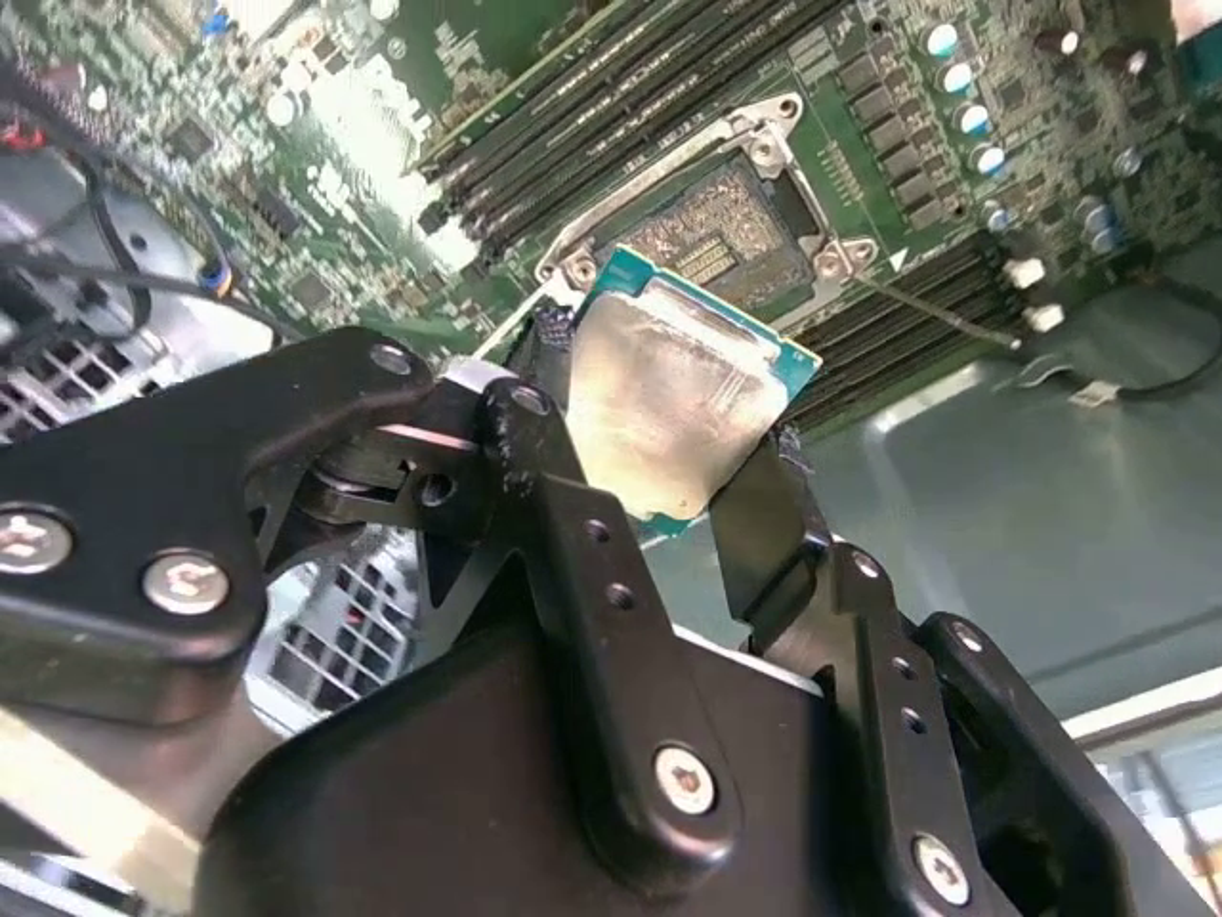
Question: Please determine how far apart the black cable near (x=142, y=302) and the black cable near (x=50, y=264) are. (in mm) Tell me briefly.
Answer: About 28 millimeters, straight-line.

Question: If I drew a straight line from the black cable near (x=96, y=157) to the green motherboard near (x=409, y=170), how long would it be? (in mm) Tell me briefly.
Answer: Best guess: 98 millimeters.

